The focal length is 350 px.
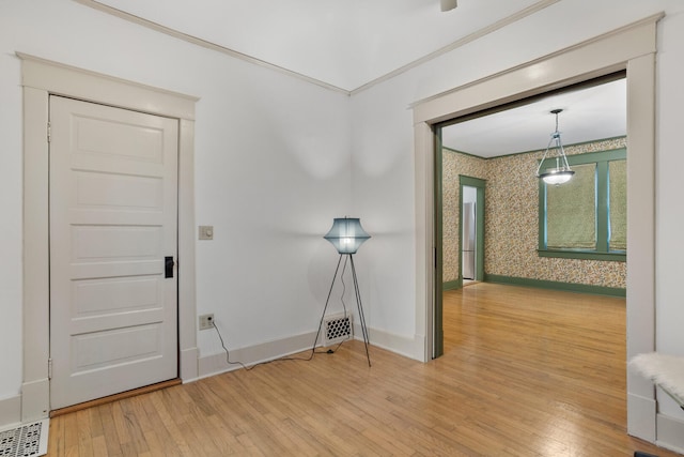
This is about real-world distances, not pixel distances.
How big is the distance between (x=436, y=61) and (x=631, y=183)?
1750 mm

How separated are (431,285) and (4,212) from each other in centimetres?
304

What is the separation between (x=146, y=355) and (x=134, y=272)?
2.05 feet

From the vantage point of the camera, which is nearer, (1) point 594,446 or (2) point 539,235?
(1) point 594,446

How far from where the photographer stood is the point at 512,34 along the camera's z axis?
252 centimetres

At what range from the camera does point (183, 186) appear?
2701mm

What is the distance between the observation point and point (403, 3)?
247cm

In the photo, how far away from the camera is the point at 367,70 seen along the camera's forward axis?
3.41m

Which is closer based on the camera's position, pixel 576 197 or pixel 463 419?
pixel 463 419

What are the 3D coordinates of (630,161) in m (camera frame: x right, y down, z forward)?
(1.64, -0.38, 2.01)

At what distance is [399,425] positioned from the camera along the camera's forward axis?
2.11 m

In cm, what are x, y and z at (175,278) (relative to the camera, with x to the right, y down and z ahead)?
(-127, 38, 269)

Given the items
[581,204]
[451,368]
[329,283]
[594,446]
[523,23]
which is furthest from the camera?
[581,204]

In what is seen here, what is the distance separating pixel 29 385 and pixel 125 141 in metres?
1.65

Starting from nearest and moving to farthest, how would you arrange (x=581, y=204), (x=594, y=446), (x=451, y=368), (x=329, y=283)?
(x=594, y=446) < (x=451, y=368) < (x=329, y=283) < (x=581, y=204)

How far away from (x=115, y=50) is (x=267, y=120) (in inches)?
46.9

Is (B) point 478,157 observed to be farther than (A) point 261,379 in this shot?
Yes

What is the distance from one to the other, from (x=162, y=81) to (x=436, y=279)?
2.77 m

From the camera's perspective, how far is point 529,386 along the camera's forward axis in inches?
103

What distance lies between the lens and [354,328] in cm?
379

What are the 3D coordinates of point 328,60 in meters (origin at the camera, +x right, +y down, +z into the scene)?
(-0.12, -1.53, 3.22)

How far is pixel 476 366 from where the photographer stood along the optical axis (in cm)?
299

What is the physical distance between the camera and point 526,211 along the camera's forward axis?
698 centimetres
